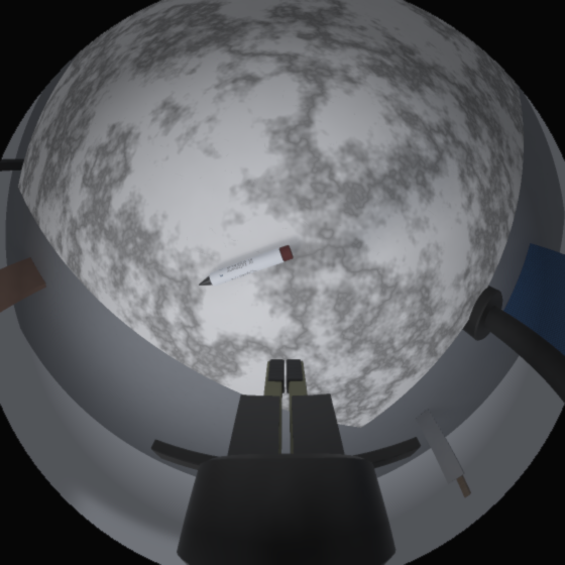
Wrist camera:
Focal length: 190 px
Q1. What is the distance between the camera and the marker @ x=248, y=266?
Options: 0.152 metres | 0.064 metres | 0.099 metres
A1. 0.152 metres

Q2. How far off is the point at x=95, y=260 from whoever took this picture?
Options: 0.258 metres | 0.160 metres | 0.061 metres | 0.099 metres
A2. 0.160 metres

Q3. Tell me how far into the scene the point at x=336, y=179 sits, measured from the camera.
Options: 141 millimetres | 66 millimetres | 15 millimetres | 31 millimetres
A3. 141 millimetres

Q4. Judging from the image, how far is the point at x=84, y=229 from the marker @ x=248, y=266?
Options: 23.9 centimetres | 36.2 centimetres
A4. 23.9 centimetres

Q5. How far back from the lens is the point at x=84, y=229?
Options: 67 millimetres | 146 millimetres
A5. 146 millimetres

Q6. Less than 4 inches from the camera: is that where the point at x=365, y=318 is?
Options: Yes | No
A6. No

